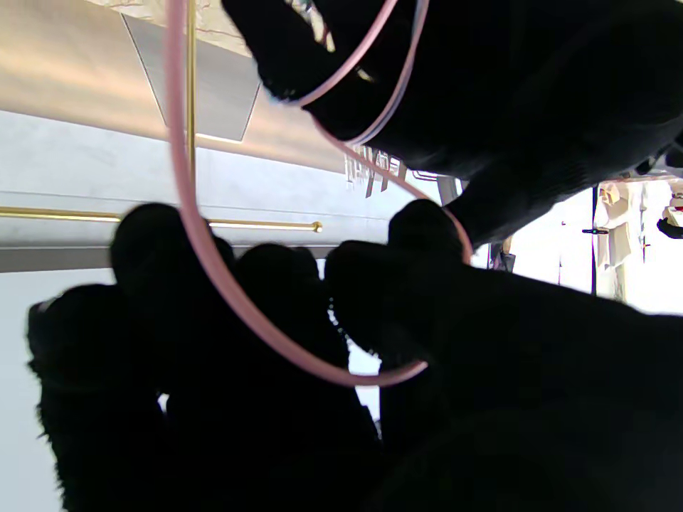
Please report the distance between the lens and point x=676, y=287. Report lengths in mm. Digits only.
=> 2830
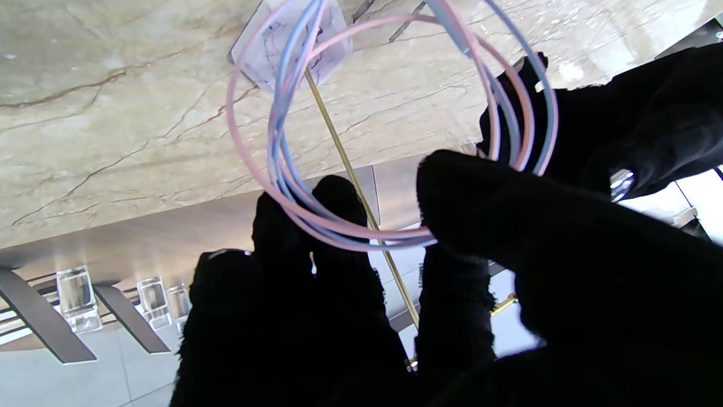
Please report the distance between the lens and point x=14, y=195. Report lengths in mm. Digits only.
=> 292
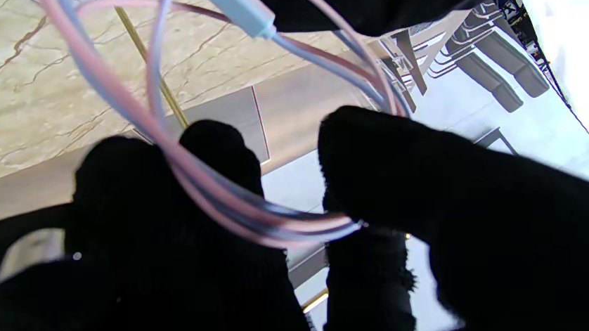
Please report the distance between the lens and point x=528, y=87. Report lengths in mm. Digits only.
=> 1128
